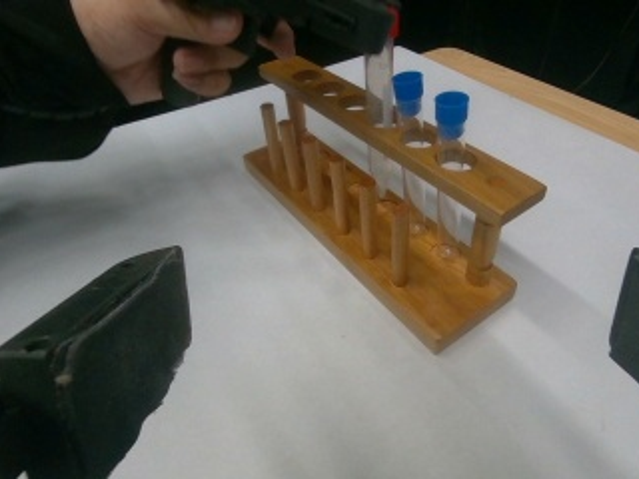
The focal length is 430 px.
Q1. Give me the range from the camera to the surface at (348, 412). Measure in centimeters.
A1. 22.0 centimeters

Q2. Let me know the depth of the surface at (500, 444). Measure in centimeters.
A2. 20.0 centimeters

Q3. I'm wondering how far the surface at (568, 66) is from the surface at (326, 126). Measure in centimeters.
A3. 129.2 centimeters

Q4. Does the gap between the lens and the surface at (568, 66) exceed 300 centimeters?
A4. no

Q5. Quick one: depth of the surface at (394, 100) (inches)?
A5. 9.9 inches

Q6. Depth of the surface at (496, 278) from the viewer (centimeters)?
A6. 25.5 centimeters

